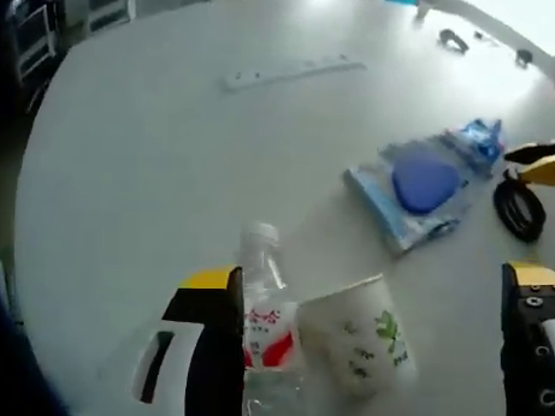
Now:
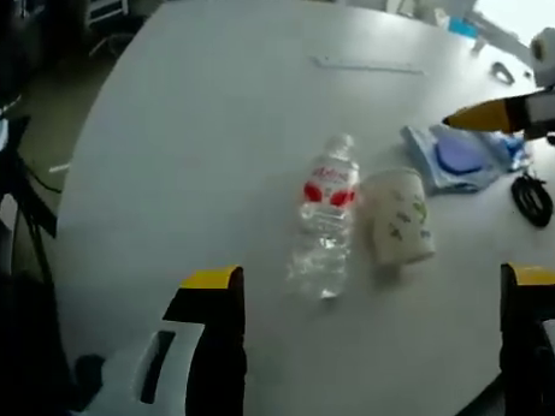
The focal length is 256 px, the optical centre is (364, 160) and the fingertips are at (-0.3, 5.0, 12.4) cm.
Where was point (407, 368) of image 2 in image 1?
out of view
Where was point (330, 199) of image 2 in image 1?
[263, 360]
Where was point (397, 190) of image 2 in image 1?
[349, 321]
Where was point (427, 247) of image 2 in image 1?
[403, 375]
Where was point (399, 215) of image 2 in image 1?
[358, 351]
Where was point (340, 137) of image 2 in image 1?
[260, 238]
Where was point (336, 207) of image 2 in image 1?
[273, 367]
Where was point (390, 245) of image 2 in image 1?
[355, 382]
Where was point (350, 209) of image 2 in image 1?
[293, 354]
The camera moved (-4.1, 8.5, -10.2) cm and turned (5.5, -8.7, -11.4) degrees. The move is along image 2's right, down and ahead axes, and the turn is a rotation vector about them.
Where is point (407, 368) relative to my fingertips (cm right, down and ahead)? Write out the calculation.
In image 1: out of view, so can't triangulate
Estimated depth: about 17.3 cm
Right of the camera: about 3.9 cm
Down from the camera: about 18.9 cm
Offset = (right, down, depth) - fingertips = (3.9, 18.9, 17.3) - (-0.3, 5.0, 12.4) = (4.2, 13.9, 4.9) cm
Would closing now pinch that exact spot? no
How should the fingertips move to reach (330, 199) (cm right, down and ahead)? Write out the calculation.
In image 1: (263, 360)
Lens distortion: too large to triangulate
Estimated depth: about 21.2 cm
Right of the camera = (x - centre x) * depth / focal length = (330 - 364) * 21.2 / 256 = -2.8 cm
Down from the camera = (y - centre y) * depth / focal length = (199 - 160) * 21.2 / 256 = 3.2 cm
Offset = (right, down, depth) - fingertips = (-2.8, 3.2, 21.2) - (-0.3, 5.0, 12.4) = (-2.5, -1.8, 8.8) cm
Would closing now pinch that exact spot? no
